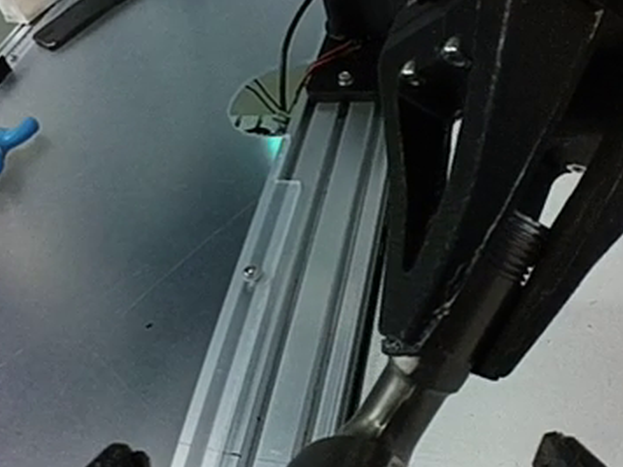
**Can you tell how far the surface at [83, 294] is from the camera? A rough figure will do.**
44 cm

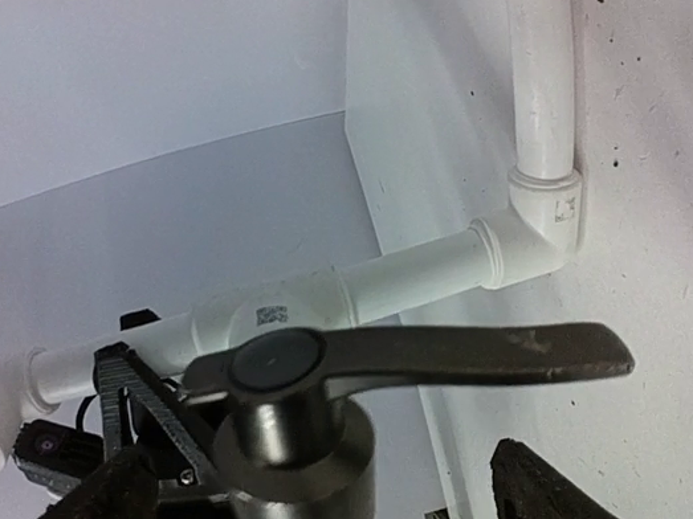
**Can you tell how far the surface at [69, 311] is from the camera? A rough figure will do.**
75 cm

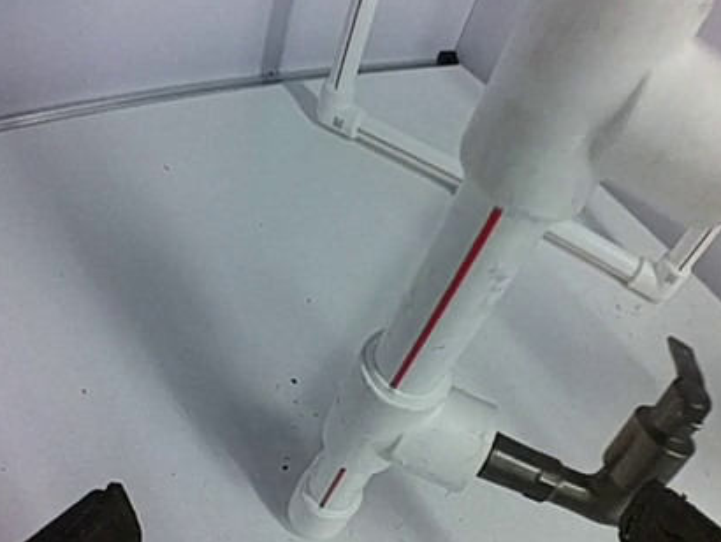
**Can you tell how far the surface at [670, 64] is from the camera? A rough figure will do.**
11 cm

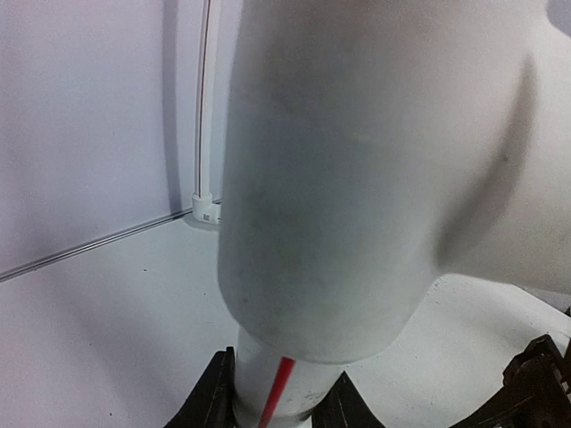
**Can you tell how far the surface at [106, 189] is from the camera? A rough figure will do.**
46 cm

